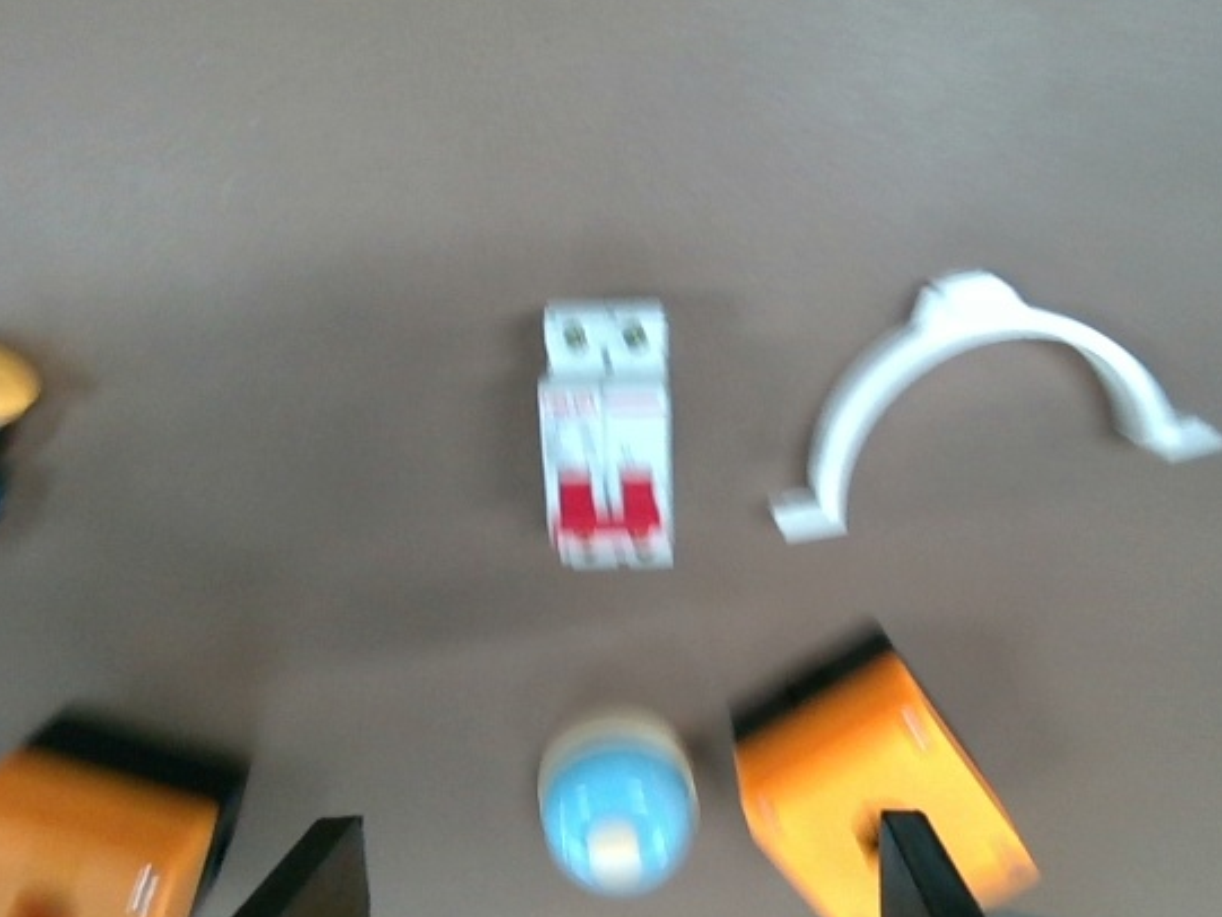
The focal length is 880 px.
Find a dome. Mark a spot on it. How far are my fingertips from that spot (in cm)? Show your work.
Where the fingertips would meet: pixel (623, 830), depth ≈ 16.4 cm
Dome: pixel (617, 805), depth ≈ 32.5 cm
Ahead = object depth − fingertip depth = 32.5 − 16.4 = 16.1 cm
Right of the fingertips ≈ -1.3 cm
Down from the fingertips ≈ 4.9 cm
Total distance = √(ahead² + right² + down²) = √(16.1² + (-1.3)² + 4.9²) = 16.9 cm
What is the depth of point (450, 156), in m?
0.279
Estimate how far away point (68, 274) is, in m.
0.289
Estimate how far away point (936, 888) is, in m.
0.121
